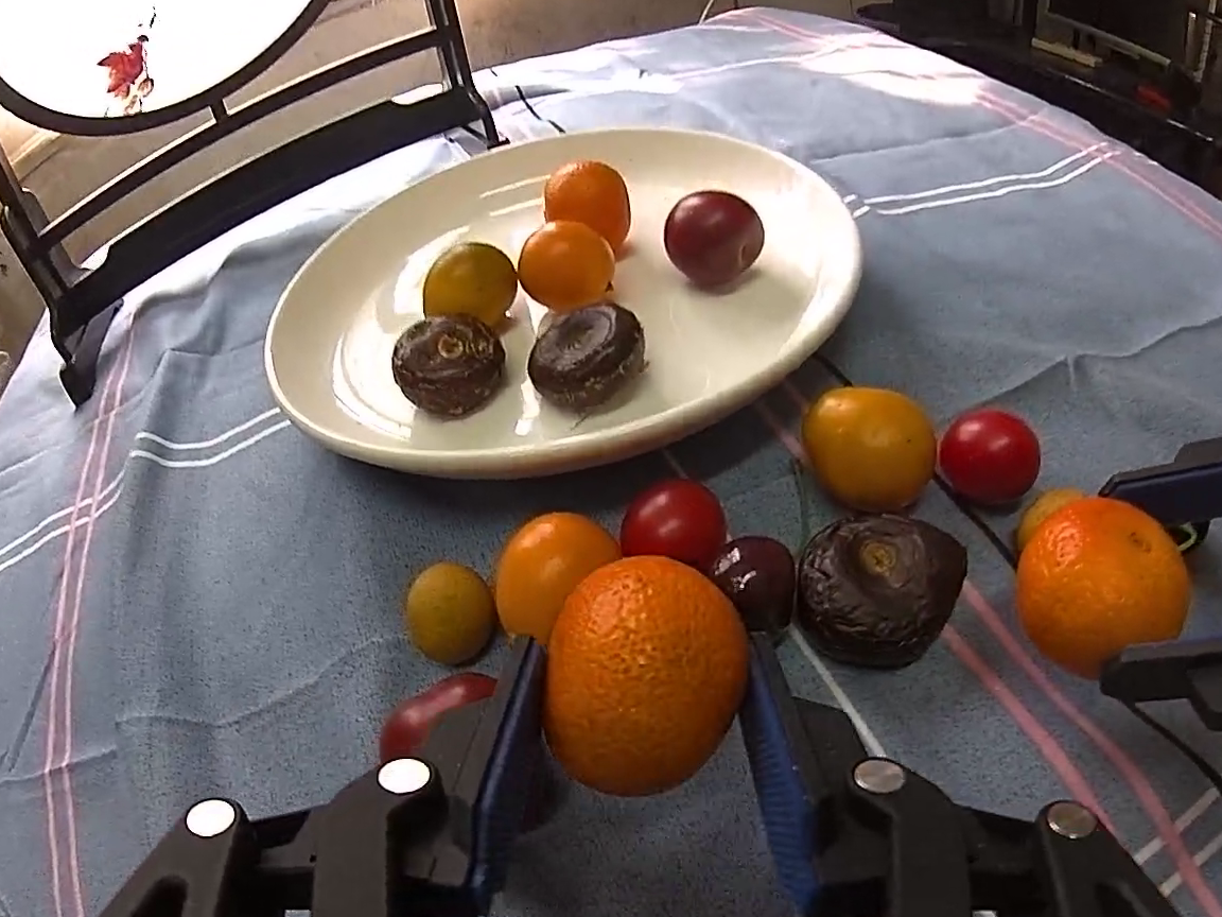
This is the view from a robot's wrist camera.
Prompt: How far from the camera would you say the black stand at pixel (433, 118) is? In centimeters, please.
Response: That's 40.1 cm.

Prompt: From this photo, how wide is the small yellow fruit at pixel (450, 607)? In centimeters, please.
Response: Just about 2.7 cm.

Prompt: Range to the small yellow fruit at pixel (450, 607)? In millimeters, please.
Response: Maybe 168 mm.

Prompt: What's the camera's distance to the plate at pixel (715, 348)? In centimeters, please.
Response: Roughly 24.0 cm.

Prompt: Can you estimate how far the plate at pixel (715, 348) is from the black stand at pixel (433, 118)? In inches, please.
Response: The distance is about 12.8 in.

